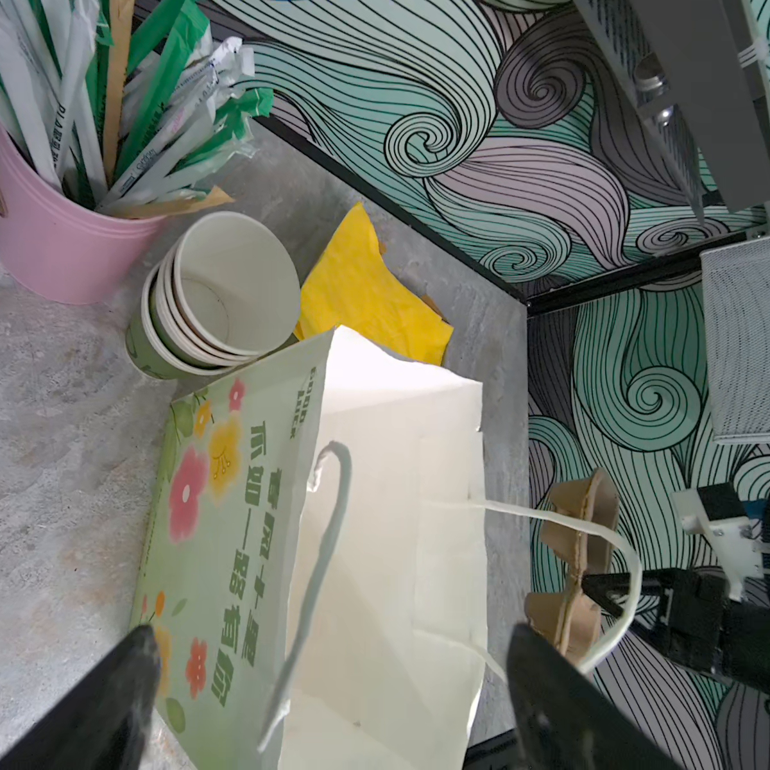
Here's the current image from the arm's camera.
<question>what's the side-to-side gap from the fingers to the bag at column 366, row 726
I need it in centimeters. Round it. Say it as you would aloud.</question>
<answer>right two centimetres</answer>
<question>How far is the bag from the tool's pointing line, up or down, in the wrist camera image? I need it in centimeters. Round it. Say it as you would aloud.</question>
<answer>down twenty centimetres</answer>
<question>How far should the end effector advance along its axis to be level with the bag? I need it in centimeters. Round it. Say it as you would aloud.</question>
<answer>nine centimetres</answer>
